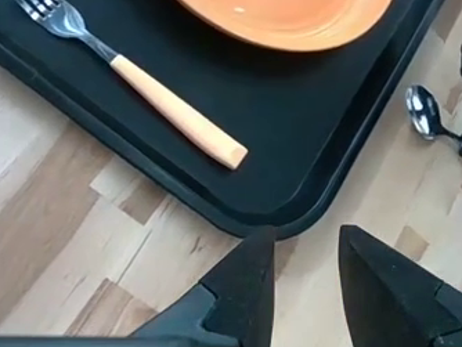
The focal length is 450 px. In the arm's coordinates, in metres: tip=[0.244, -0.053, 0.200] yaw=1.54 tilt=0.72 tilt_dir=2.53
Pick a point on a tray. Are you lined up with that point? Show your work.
Tray: at (298, 102)
Where the gripper would land if lowered straight down: (149, 266)
Error right in the image ≈ 0.110 m
Error up in the image ≈ 0.131 m
Image right, in the arm's axes = (cos(yaw), sin(yaw)) = (cos(1.54), sin(1.54)) = (0.031, 1.000)
Image up, in the arm's axes = (-sin(yaw), cos(yaw)) = (-1.000, 0.031)
Move = error right · image right + error up · image up = 0.110 · (0.031, 1.000) + 0.131 · (-1.000, 0.031) = (-0.128, 0.114) m
Target = tip + move = (0.244, -0.053) + (-0.128, 0.114) = (0.116, 0.061) m
Distance to move = √((-0.128)² + 0.114²) = 0.171 m
Lined up (within 0.02 m)? 0.171 ≥ 0.02, so no
